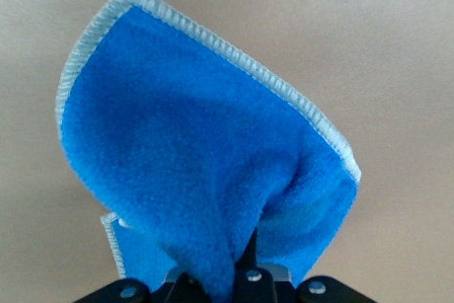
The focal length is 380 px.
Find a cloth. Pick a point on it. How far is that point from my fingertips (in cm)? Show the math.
Where the fingertips would meet: pixel (234, 244), depth ~ 16.4 cm
Cloth: pixel (204, 152), depth ~ 12.5 cm
Ahead = object depth - fingertip depth = 12.5 - 16.4 = -3.9 cm
Right of the fingertips ~ -0.7 cm
Down from the fingertips ~ -4.4 cm
Total distance = sqrt(ahead**2 + right**2 + down**2) = sqrt((-3.9)**2 + (-0.7)**2 + (-4.4)**2) = 5.9 cm
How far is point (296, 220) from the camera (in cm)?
16.1
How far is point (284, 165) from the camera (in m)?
0.145
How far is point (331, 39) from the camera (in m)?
0.239
